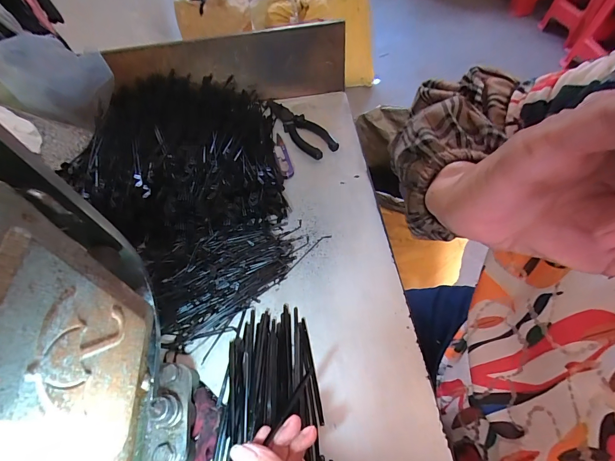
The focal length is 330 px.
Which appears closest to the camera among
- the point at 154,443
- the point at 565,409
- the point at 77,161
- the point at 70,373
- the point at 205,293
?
the point at 70,373

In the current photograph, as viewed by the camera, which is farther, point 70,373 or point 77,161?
point 77,161

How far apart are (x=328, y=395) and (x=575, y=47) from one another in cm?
253.4

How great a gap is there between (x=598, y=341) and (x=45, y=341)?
0.292 metres

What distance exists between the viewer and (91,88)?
47.8cm

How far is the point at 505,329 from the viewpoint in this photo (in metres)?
0.299

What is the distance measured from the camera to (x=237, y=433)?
0.292m

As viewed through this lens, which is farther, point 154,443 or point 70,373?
point 154,443

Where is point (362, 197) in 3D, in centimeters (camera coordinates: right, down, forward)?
(7.4, -4.5, 44.6)

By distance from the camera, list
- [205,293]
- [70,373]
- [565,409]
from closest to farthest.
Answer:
[70,373], [565,409], [205,293]

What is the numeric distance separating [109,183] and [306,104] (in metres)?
0.342

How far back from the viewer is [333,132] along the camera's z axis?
51.1cm

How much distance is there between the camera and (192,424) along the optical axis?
0.295 meters

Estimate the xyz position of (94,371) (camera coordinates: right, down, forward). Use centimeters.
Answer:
(-9.2, 6.1, 14.3)

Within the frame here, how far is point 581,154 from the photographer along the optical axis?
0.124 m

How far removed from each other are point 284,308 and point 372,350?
0.332 feet

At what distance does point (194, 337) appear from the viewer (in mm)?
350

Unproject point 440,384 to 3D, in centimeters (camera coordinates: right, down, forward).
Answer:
(15.5, 18.0, 38.5)

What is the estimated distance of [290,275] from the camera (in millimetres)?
385

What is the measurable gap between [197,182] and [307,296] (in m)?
0.192

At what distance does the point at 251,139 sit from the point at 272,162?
5.1cm

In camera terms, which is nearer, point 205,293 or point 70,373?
point 70,373

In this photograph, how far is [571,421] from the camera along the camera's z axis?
0.721ft
